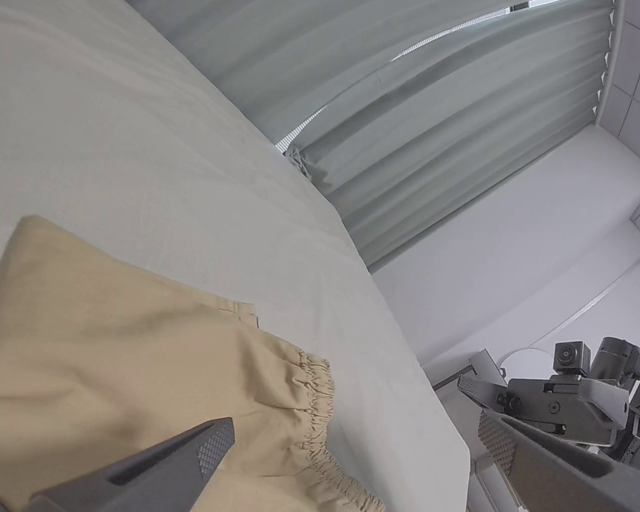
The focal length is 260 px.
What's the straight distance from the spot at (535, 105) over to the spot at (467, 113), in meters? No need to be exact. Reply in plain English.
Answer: It's about 0.6 m.
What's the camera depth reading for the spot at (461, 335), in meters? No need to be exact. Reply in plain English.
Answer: Depth: 1.9 m.
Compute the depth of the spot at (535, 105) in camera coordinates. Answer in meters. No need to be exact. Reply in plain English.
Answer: The depth is 1.3 m.
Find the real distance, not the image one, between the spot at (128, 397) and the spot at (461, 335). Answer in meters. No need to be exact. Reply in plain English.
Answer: Roughly 2.3 m in a straight line.
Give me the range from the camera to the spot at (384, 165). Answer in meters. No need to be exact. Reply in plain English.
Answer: 1.5 m.
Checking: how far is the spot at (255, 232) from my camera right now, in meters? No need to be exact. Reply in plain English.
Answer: I'd estimate 0.4 m.
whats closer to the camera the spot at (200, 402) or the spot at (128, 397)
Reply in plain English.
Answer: The spot at (128, 397) is closer to the camera.
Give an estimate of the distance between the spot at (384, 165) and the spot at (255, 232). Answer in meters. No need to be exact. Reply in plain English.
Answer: Around 1.3 m.
